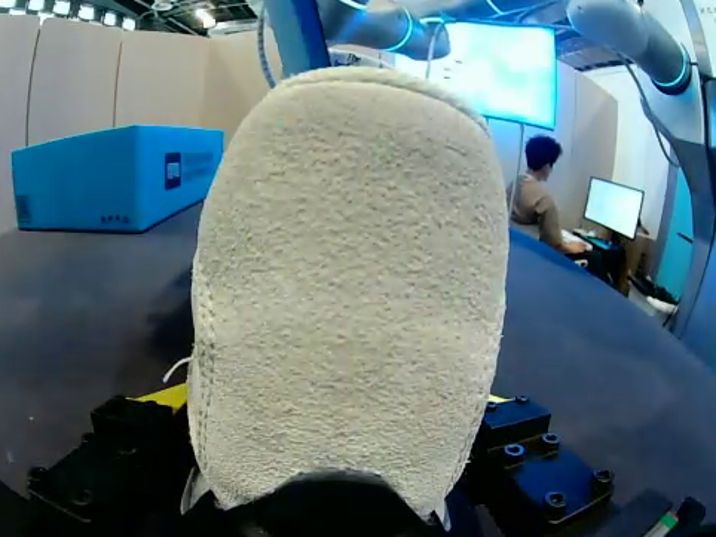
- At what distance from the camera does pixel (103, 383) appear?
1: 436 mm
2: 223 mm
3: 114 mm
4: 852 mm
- 3: 114 mm
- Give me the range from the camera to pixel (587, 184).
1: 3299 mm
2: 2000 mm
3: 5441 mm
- 2: 2000 mm
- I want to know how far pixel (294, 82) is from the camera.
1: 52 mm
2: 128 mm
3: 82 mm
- 1: 52 mm
